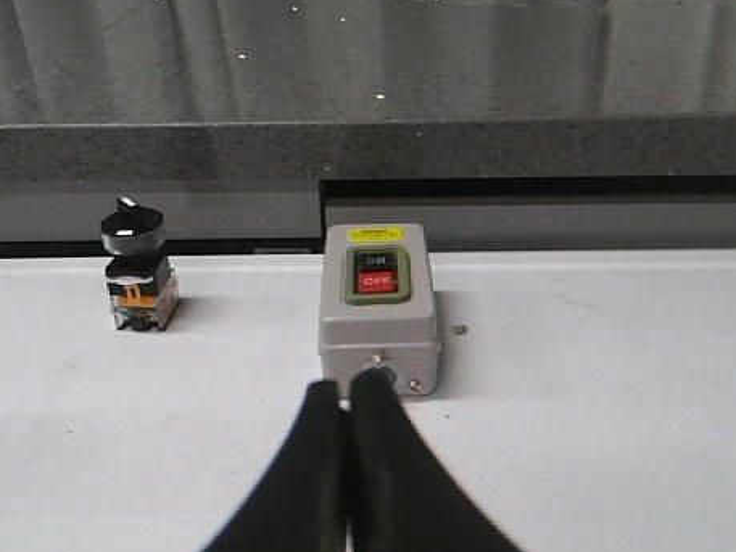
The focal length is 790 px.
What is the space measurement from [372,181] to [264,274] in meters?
0.093

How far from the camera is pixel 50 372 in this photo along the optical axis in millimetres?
428

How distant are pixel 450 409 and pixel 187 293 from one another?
190 mm

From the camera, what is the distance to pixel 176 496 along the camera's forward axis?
1.150 ft

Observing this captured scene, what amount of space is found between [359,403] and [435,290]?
1.285 feet

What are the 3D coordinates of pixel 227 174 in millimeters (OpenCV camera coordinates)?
(-89, -65, 500)

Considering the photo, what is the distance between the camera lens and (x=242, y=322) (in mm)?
465

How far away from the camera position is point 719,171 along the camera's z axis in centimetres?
49.0

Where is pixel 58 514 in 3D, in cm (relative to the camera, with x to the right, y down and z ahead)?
(-13.1, 10.0, 34.1)

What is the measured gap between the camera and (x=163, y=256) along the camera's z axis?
45.2 cm

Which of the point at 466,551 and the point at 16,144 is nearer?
the point at 466,551

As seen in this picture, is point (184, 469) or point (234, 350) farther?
point (234, 350)

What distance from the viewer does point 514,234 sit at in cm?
53.3

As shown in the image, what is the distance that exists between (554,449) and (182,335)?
0.699ft

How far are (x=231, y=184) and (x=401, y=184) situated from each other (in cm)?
11.2

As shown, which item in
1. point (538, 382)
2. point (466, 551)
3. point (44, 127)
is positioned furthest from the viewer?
point (44, 127)

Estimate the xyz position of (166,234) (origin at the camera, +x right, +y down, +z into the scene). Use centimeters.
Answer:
(-13.8, -2.9, 53.9)

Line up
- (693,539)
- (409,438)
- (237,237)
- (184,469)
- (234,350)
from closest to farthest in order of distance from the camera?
(409,438), (693,539), (184,469), (234,350), (237,237)

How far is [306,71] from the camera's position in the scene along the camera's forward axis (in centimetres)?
58.8

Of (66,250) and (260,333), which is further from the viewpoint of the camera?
(66,250)

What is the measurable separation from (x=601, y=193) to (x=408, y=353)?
210mm

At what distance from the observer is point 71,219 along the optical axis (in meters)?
0.532

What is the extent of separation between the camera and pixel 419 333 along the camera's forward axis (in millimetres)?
379
